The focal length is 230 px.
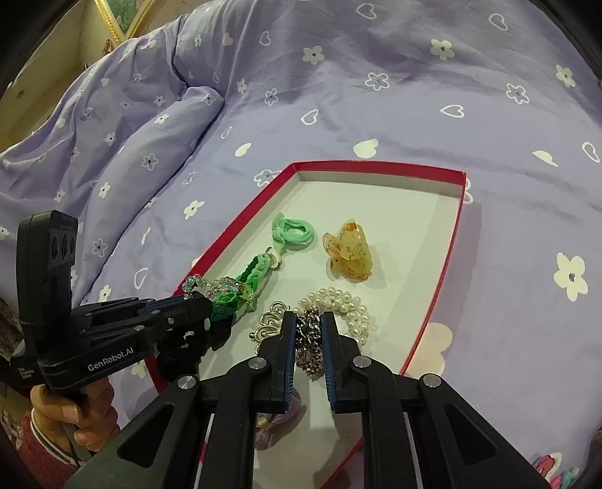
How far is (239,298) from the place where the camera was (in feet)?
0.613

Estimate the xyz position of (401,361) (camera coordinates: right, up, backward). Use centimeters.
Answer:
(5.7, -6.2, -12.0)

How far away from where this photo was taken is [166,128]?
18.19 inches

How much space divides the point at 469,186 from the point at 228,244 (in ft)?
0.861

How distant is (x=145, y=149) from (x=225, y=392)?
2.050 feet

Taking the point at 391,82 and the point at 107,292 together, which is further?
the point at 107,292

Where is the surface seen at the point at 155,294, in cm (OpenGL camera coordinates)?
(-19.5, -4.7, -25.4)

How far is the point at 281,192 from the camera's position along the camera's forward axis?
0.283m

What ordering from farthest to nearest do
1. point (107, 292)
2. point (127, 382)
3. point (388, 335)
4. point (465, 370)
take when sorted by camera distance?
point (107, 292), point (127, 382), point (388, 335), point (465, 370)

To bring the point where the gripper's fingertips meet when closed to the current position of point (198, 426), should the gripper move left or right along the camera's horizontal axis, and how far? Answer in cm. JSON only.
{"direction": "left", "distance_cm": 3.7}

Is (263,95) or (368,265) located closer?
(368,265)

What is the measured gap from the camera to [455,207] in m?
0.174

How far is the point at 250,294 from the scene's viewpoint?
0.192 meters

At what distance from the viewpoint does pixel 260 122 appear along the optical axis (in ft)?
1.398

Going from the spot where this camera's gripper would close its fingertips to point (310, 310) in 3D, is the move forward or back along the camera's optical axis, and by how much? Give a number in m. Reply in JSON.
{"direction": "forward", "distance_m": 0.028}

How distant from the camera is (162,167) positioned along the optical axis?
0.481m

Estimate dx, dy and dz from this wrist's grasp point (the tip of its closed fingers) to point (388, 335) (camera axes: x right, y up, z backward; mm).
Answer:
(52, -13, -6)

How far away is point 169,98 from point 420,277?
36.46 inches

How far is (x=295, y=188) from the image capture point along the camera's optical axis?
0.289 m

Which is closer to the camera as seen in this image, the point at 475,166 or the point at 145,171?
the point at 475,166

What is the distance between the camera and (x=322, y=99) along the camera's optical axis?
344 millimetres

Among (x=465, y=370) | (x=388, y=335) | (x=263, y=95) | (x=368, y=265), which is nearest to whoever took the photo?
(x=465, y=370)

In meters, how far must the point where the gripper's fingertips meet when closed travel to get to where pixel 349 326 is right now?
0.030

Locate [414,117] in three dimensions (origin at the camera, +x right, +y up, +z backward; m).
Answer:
(0.151, 0.195, -0.252)

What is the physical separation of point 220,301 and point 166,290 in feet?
0.409

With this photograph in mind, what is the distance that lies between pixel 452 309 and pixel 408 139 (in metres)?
0.223

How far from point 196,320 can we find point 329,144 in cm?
29.0
